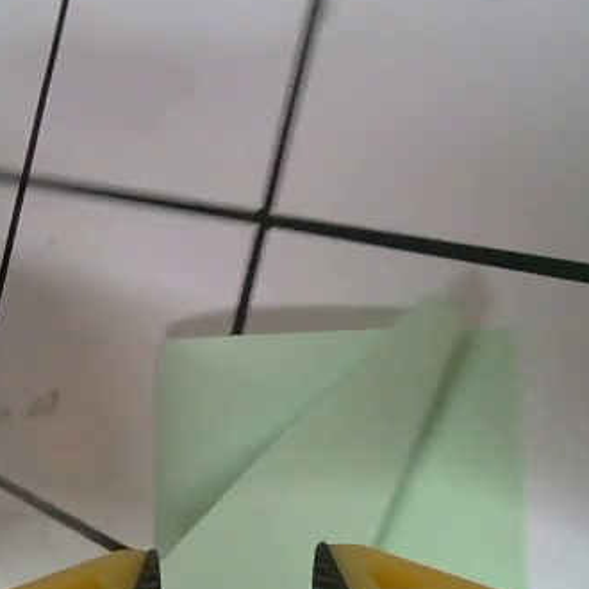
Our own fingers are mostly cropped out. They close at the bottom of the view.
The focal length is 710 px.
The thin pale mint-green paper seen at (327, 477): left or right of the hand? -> Right
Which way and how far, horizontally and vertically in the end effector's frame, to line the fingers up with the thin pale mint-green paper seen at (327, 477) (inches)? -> 0.9 in right, 1.4 in down
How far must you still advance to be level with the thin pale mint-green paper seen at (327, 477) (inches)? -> 2.6 in
